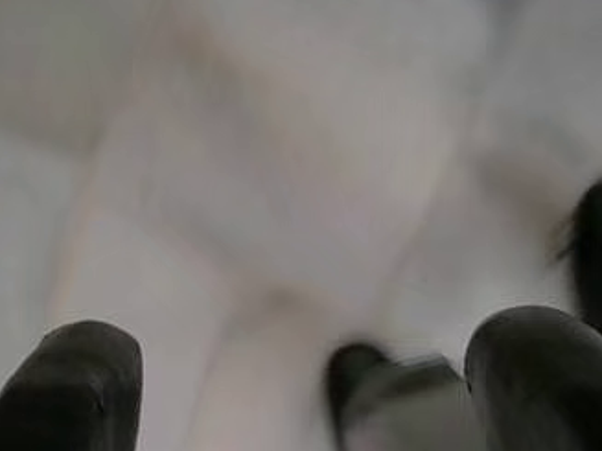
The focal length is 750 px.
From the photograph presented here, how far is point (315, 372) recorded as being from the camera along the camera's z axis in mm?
653

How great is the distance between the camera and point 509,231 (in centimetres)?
65.3

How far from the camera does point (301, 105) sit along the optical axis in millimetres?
642

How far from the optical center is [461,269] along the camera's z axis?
25.70 inches

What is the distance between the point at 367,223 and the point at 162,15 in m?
0.24

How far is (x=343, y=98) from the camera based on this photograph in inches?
25.33

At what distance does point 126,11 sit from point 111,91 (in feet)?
0.22

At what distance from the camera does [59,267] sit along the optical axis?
64.2 centimetres

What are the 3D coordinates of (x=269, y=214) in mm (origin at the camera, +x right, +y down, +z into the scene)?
(-27, -9, 645)

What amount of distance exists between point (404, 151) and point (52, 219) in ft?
1.01

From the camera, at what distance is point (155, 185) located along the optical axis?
64.1 cm

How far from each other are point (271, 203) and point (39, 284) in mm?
217

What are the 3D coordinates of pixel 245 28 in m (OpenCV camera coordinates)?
(-0.047, -0.163, 0.638)

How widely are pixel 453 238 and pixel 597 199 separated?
13.7 centimetres

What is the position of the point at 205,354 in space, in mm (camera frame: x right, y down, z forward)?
(-85, 114, 650)

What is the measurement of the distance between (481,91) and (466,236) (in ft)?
0.40

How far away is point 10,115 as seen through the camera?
2.080 ft

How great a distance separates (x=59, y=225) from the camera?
0.64 metres
